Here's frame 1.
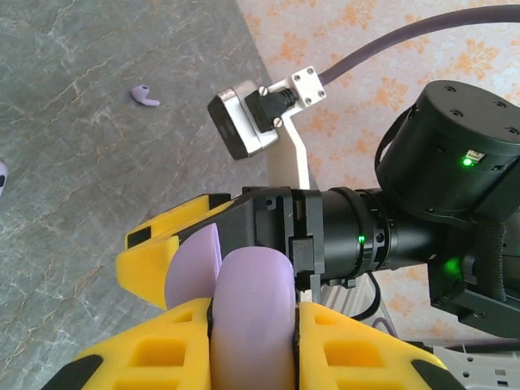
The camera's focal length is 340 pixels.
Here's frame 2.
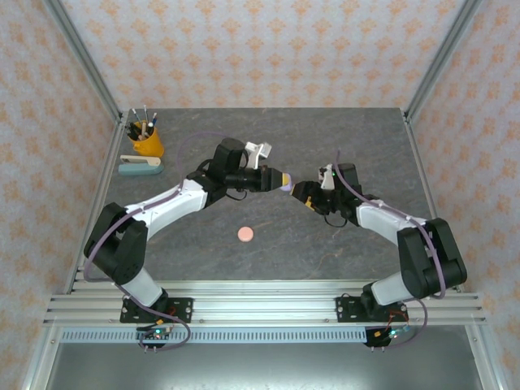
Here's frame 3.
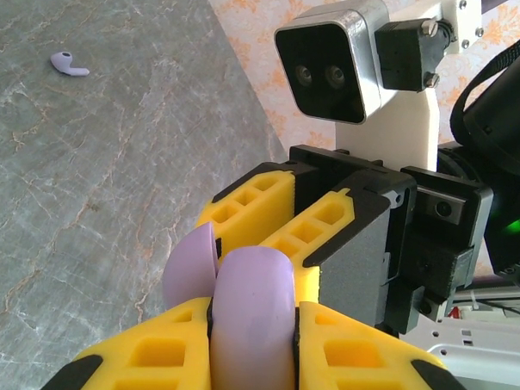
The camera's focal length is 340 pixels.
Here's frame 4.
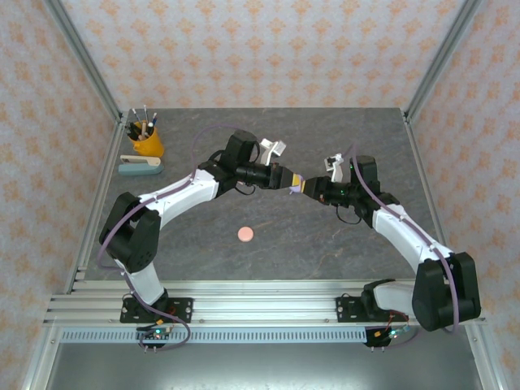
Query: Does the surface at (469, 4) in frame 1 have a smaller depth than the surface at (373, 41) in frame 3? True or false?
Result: False.
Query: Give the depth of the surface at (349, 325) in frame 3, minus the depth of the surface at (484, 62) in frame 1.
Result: -0.423 m.
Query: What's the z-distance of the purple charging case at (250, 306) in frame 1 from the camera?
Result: 0.074 m.
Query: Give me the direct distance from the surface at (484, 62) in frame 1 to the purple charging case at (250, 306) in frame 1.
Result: 0.579 m.
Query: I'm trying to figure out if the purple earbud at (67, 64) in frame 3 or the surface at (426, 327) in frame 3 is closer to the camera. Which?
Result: The purple earbud at (67, 64) in frame 3.
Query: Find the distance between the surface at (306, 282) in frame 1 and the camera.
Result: 0.172 m.
